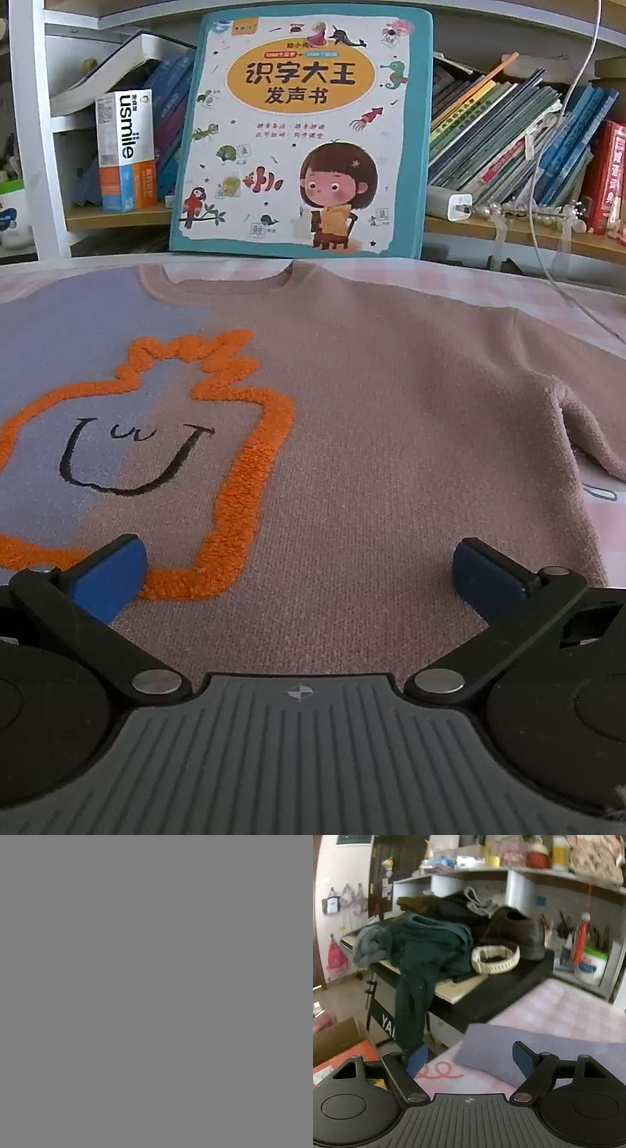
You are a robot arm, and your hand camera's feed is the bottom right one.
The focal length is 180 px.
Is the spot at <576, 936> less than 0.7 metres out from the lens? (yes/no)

yes

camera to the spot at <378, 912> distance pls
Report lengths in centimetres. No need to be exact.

roughly 166 centimetres

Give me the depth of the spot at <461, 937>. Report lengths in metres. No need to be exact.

roughly 0.36 metres

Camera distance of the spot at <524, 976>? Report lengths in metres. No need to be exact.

roughly 0.33 metres

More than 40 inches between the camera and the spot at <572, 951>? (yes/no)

no

